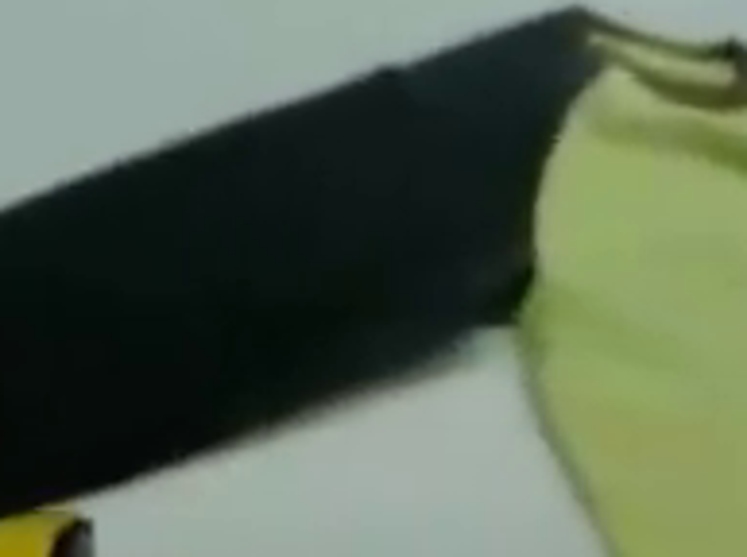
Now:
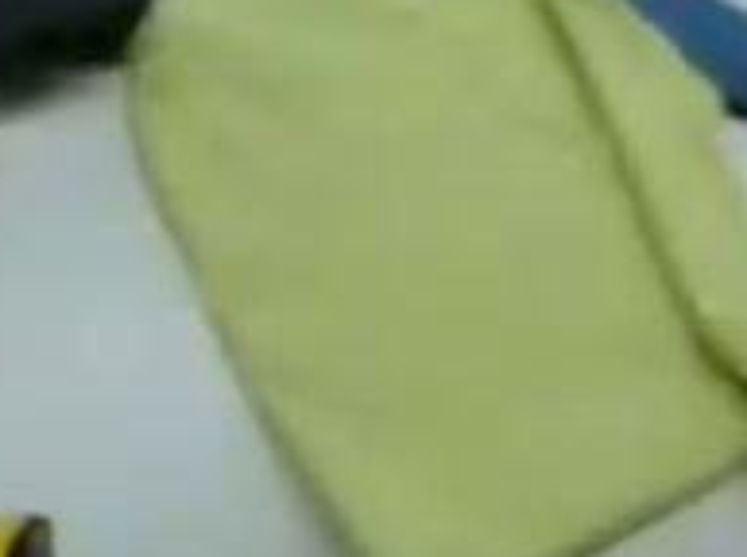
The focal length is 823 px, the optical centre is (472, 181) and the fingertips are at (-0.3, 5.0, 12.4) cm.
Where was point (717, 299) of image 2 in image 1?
out of view
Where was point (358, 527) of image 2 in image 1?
out of view
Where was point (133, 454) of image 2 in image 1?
out of view
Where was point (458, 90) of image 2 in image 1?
out of view
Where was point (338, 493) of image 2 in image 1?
out of view
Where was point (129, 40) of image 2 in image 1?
[515, 297]
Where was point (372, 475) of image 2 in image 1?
out of view
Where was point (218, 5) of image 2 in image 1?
[578, 248]
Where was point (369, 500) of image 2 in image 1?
out of view
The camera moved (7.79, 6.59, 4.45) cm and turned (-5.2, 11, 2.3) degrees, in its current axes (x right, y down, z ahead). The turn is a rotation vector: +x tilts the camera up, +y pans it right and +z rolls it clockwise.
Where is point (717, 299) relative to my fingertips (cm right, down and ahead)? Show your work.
Match in image 1: out of view, so can't triangulate
Depth by eye ≈ 32.1 cm
Right of the camera ≈ 10.0 cm
Down from the camera ≈ 4.8 cm
Offset = (right, down, depth) − fingertips = (10.0, 4.8, 32.1) − (-0.3, 5.0, 12.4) = (10.3, -0.2, 19.7) cm
Would closing now pinch that exact spot? no
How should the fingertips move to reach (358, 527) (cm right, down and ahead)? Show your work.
Match in image 1: out of view, so can't triangulate
Depth by eye ≈ 20.0 cm
Right of the camera ≈ -3.0 cm
Down from the camera ≈ 9.0 cm
Offset = (right, down, depth) − fingertips = (-3.0, 9.0, 20.0) − (-0.3, 5.0, 12.4) = (-2.7, 4.0, 7.6) cm
Would closing now pinch that exact spot? no
